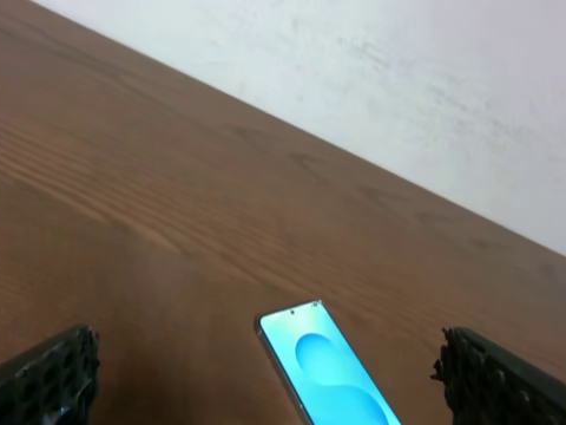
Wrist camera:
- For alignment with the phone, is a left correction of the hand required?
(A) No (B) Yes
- A
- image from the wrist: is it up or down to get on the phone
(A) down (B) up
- A
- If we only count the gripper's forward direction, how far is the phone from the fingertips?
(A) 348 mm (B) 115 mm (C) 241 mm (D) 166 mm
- B
